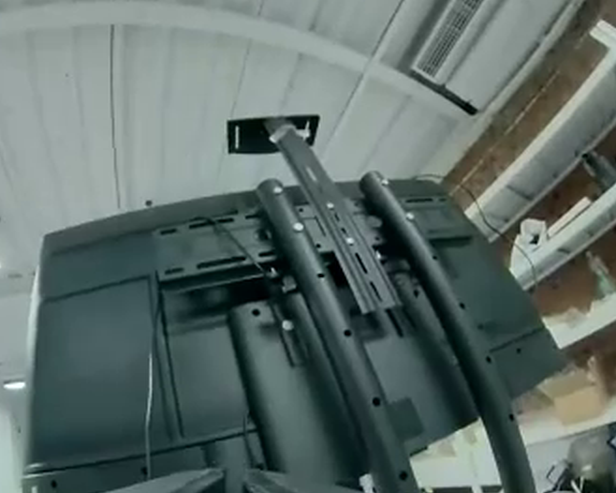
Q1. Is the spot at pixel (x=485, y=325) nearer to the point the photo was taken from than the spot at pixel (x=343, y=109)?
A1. Yes.

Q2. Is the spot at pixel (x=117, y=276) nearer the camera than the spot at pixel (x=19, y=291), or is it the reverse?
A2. The spot at pixel (x=117, y=276).

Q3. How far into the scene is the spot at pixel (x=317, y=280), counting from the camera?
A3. Around 1.3 ft.

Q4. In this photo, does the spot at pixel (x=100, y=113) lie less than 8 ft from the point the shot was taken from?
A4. Yes.

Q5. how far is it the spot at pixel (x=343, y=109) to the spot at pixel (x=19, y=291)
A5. Around 9.8 ft.

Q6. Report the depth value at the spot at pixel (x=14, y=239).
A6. Around 5.0 ft.

